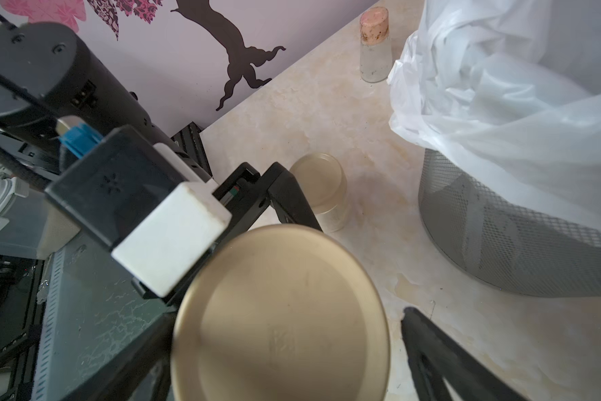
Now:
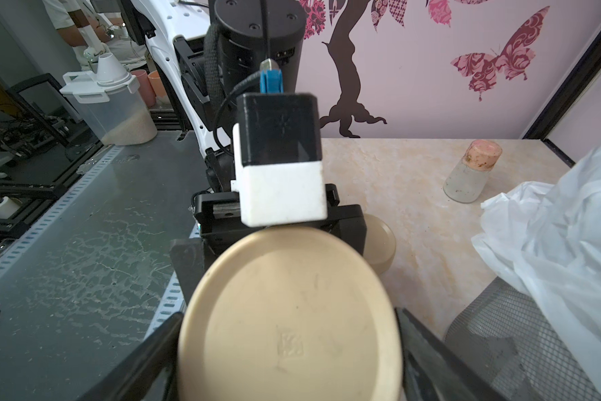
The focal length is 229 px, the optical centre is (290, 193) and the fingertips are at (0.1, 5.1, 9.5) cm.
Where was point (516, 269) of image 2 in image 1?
[422, 135]
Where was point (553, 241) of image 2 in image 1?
[434, 95]
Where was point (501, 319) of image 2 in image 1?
[442, 172]
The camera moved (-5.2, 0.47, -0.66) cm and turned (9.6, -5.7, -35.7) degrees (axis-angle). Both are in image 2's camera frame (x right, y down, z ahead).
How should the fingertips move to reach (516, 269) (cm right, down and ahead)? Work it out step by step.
In image 1: (422, 135)
Lens distortion: small
Without the rotation = (422, 135) rotated by (-9.6, 5.7, 35.7) degrees = (452, 270)
Shift in x = 452 - 516 = -64 px
Pixels from centre = 452 - 290 = 162 px
Depth = (focal length * move right - pixels from centre * move ahead) / shift = (229 * (-5.2) - 162 * (-0.66)) / (-64) = (-1190.8 - (-106.92)) / (-64) = -1083.88 / (-64) = 16.9 cm
Right of the camera: about 16.8 cm
Down from the camera: about 5.2 cm
From the fingertips = (right, down, depth) - fingertips = (16.8, 5.2, 16.9) - (0.1, 5.1, 9.5) = (16.7, 0.1, 7.4) cm
Is that point where the fingertips would close? no
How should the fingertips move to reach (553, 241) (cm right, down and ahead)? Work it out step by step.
In image 1: (434, 95)
Lens distortion: small
Without the rotation = (434, 95) rotated by (-9.6, 5.7, 35.7) degrees = (484, 242)
Shift in x = 484 - 553 = -69 px
Pixels from centre = 484 - 290 = 194 px
Depth = (focal length * move right - pixels from centre * move ahead) / shift = (229 * (-5.2) - 194 * (-0.66)) / (-69) = (-1190.8 - (-128.04)) / (-69) = -1062.76 / (-69) = 15.4 cm
Right of the camera: about 17.8 cm
Down from the camera: about 3.0 cm
From the fingertips = (right, down, depth) - fingertips = (17.8, 3.0, 15.4) - (0.1, 5.1, 9.5) = (17.7, -2.1, 5.9) cm
Is that point where the fingertips would close? no
